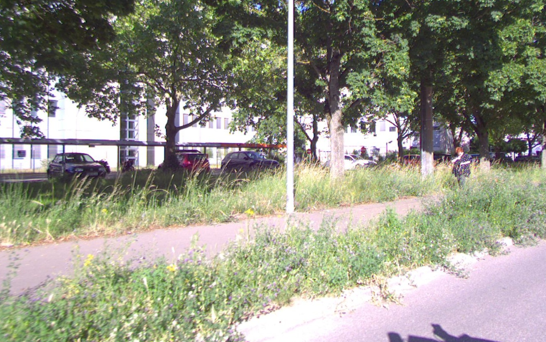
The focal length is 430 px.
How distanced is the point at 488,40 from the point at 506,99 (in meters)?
7.48

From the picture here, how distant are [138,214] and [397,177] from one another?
28.2ft

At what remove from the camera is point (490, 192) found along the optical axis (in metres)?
8.49

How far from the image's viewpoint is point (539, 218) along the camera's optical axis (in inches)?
340

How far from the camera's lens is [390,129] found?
7448 centimetres

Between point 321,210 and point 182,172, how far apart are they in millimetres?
12833

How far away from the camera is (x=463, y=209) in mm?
7833

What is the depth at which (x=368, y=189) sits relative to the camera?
40.0 ft

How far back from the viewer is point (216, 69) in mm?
16057

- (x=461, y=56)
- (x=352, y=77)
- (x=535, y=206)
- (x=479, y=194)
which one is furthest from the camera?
(x=461, y=56)

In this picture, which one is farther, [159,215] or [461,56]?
[461,56]

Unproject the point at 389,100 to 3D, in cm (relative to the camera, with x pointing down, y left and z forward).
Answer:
(-177, -300, 1115)

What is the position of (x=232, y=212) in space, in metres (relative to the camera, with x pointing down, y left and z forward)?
(0.85, 0.87, 9.22)

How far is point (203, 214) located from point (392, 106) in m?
5.80

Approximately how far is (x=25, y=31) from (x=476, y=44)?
37.6ft

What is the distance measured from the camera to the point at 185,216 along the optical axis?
817 centimetres

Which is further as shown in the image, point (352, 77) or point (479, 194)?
point (352, 77)

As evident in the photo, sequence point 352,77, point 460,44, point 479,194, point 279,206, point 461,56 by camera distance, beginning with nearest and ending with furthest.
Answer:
1. point 479,194
2. point 279,206
3. point 352,77
4. point 460,44
5. point 461,56

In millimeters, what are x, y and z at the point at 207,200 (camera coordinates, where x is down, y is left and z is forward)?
(568, 1333, 8721)

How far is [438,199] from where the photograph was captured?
8.52m

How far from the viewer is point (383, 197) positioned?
12230 millimetres

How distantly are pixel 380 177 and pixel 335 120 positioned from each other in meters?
2.19

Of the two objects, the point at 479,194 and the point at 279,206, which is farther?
the point at 279,206
